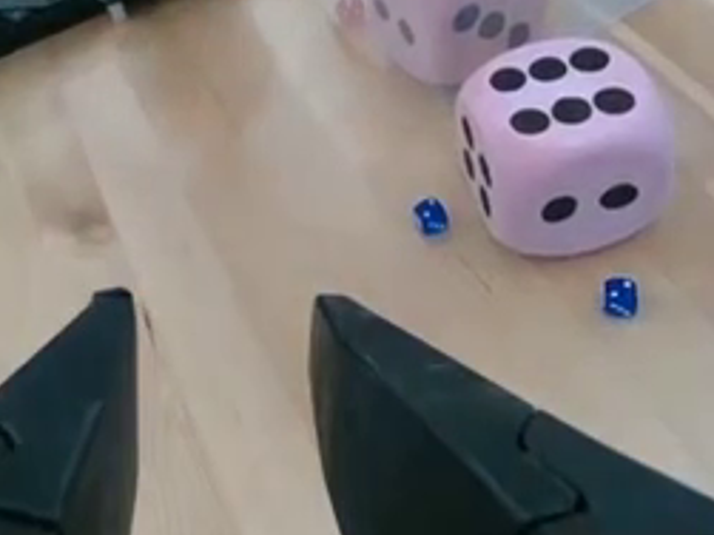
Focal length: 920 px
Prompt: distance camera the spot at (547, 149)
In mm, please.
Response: 441

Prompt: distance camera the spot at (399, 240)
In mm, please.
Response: 514

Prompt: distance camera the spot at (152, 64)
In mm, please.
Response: 628

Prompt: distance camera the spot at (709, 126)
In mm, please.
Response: 537

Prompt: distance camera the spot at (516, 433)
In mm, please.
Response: 77

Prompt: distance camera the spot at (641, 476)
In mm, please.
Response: 72

